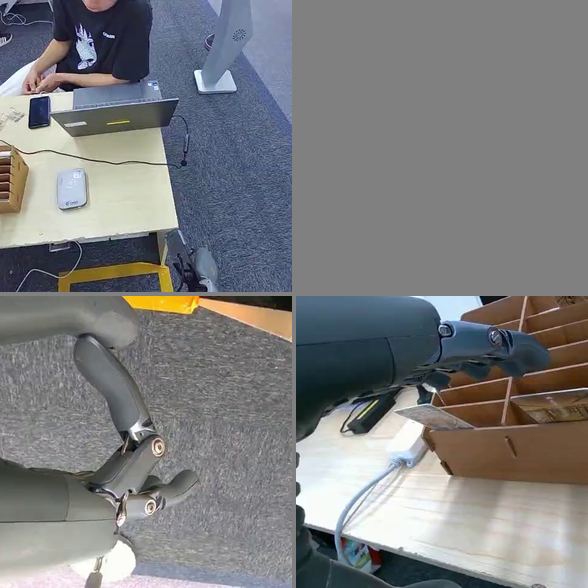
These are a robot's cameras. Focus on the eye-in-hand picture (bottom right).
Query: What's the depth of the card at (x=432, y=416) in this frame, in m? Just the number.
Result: 0.218
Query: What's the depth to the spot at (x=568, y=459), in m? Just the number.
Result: 0.192
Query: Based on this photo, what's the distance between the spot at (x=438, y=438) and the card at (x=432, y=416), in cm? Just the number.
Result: 4.2
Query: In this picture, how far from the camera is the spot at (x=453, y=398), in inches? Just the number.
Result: 10.4
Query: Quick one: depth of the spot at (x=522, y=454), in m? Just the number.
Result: 0.213
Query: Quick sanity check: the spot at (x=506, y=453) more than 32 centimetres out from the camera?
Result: no
